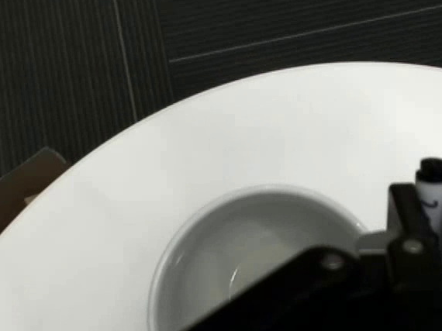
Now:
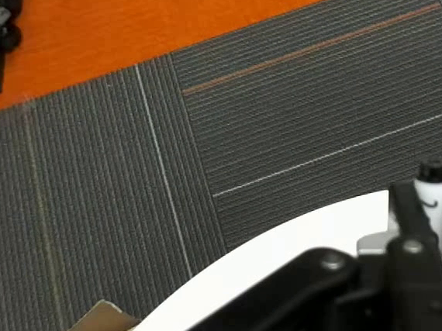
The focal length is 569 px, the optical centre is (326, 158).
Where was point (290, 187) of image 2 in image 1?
[249, 64]
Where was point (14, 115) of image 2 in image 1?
out of view
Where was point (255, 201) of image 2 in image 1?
[212, 72]
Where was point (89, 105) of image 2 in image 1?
out of view
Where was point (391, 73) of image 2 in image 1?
out of view
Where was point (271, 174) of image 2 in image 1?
[231, 47]
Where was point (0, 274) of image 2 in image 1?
out of view
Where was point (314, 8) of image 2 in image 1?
out of view
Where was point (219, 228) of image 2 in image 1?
[172, 94]
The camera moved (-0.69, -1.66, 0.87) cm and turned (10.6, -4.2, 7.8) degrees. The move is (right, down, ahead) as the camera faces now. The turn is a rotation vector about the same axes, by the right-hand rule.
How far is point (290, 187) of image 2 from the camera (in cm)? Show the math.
In image 1: (249, 64)
Lens distortion: small
With the camera's turn undone = (249, 64) rotated by (-10.6, 4.2, -7.8) degrees = (287, 178)
Disparity in y = 178 - 187 = -9 px, too small to triangulate
Depth ~ 109.7 cm
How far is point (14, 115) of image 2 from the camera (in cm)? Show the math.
In image 1: out of view, so can't triangulate
Depth ~ 118.6 cm
